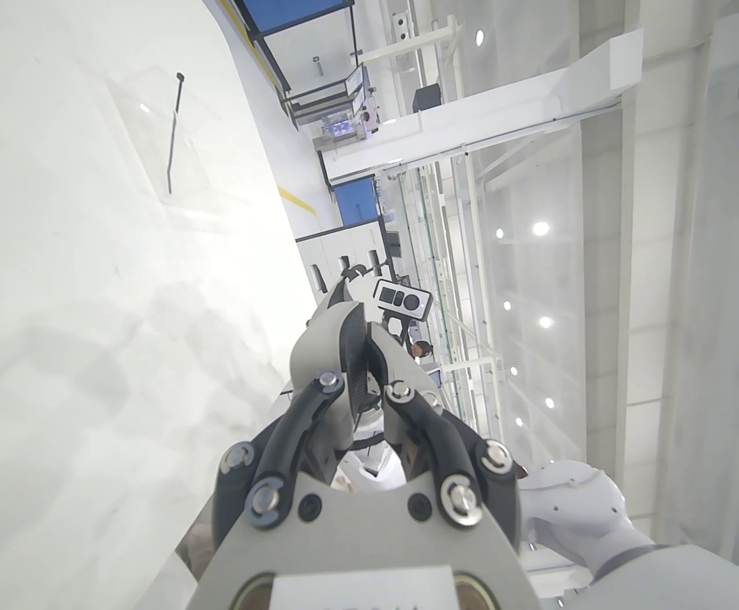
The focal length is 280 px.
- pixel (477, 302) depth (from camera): 4.82 meters.
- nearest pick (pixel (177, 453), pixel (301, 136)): Pixel (177, 453).
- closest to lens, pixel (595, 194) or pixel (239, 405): Pixel (239, 405).
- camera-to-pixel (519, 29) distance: 2.66 meters.
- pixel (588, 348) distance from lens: 3.05 meters.
